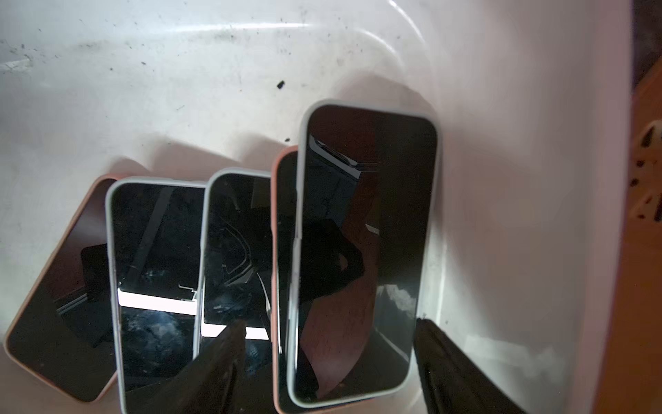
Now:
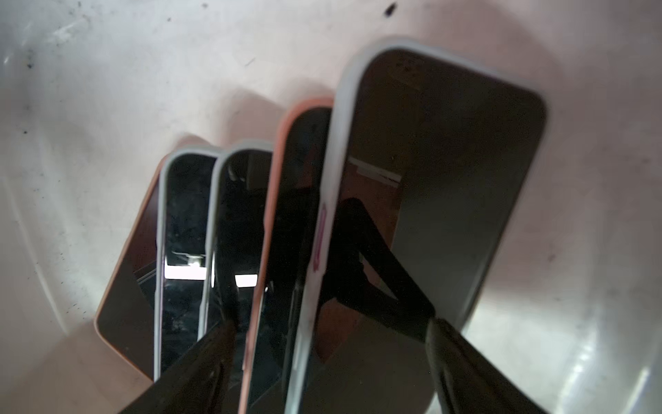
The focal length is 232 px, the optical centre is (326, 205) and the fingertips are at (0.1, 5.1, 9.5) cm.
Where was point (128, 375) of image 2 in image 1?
[43, 394]
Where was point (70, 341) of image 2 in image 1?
out of view
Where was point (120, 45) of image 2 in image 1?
[62, 82]
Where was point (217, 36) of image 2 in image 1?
[152, 86]
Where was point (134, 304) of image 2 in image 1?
[52, 328]
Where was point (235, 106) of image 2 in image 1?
[167, 139]
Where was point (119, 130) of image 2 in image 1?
[53, 152]
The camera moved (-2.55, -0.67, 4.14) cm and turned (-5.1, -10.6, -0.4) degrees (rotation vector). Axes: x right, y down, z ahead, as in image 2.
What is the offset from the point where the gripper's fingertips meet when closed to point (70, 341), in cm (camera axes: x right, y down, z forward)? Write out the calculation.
Match in image 1: out of view, so can't triangulate
Estimated depth ≈ 18.9 cm
Right of the camera ≈ -20.9 cm
Down from the camera ≈ 10.4 cm
Offset = (right, down, depth) - fingertips = (-20.9, 10.4, 18.9) - (0.1, 5.1, 9.5) = (-21.0, 5.3, 9.4) cm
Between the fingers? no
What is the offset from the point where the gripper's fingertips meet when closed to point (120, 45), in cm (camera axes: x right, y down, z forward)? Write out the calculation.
Match in image 1: (62, 82)
Lens distortion: small
Corrected for the turn = (62, 82) rotated by (5.1, 10.6, 0.4) degrees = (136, 76)
Disparity in y = 76 - 45 = 31 px
Pixels from centre = 76 - 205 = -129 px
Depth = (focal length × move down - pixels from centre × move ahead) / disparity = (232 × (-0.67) - (-129) × 4.14) / 31 = (-155.44 - (-534.06)) / 31 = 378.62 / 31 = 12.2 cm
Right of the camera ≈ -10.9 cm
Down from the camera ≈ -7.9 cm
Offset = (right, down, depth) - fingertips = (-10.9, -7.9, 12.2) - (0.1, 5.1, 9.5) = (-11.0, -13.0, 2.7) cm
Between the fingers? no
